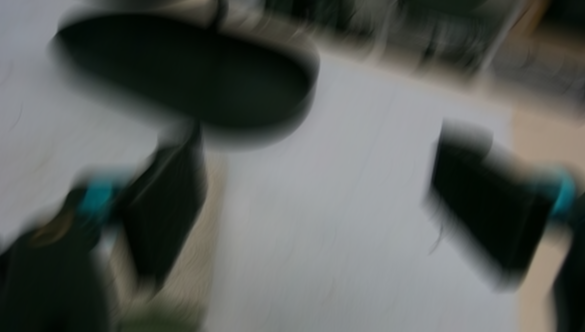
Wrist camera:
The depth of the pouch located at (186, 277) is 16 centimeters.
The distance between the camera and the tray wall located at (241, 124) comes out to 26 centimeters.
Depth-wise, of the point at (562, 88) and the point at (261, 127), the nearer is the point at (261, 127).
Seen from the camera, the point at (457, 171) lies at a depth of 9 centimeters.
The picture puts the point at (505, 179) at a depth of 7 centimeters.
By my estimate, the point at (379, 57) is 43 centimeters from the camera.
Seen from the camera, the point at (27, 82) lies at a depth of 30 centimeters.
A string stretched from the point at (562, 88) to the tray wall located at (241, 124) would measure 216 centimeters.
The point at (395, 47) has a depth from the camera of 188 centimeters.
